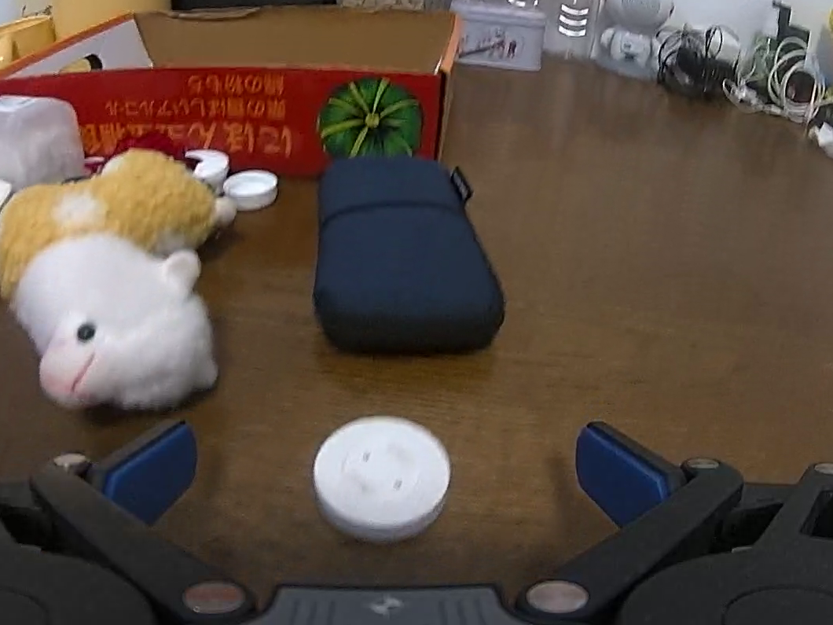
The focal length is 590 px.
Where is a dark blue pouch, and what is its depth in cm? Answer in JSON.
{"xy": [403, 255], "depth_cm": 23.1}
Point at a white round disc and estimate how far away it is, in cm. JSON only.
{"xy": [382, 476], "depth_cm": 16.7}
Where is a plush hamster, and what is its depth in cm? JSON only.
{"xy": [111, 278], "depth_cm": 17.9}
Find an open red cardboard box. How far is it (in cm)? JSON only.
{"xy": [229, 112], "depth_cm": 32.0}
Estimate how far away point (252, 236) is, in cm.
29.0
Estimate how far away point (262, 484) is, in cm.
17.3
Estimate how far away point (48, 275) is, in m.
0.18
